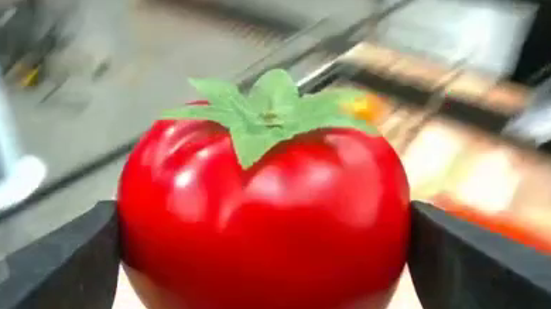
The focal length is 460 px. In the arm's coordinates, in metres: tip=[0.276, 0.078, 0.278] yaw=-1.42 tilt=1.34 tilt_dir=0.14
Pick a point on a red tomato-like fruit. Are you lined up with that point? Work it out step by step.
Red tomato-like fruit: at (264, 237)
Where the gripper would land if lowered vertically: (265, 220)
Error right in the image ≈ -0.003 m
Error up in the image ≈ -0.019 m
Image right, in the arm's axes = (cos(yaw), sin(yaw)) = (cos(-1.42), sin(-1.42)) = (0.150, -0.989)
Image up, in the arm's axes = (-sin(yaw), cos(yaw)) = (0.989, 0.150)
Move = error right · image right + error up · image up = -0.003 · (0.150, -0.989) + (-0.019) · (0.989, 0.150) = (-0.019, 0.000) m
Target = tip + move = (0.276, 0.078) + (-0.019, 0.000) = (0.257, 0.078) m
Length of the move = √((-0.019)² + 0.000²) = 0.019 m
Lined up (within 0.02 m)? 0.019 < 0.02, so yes
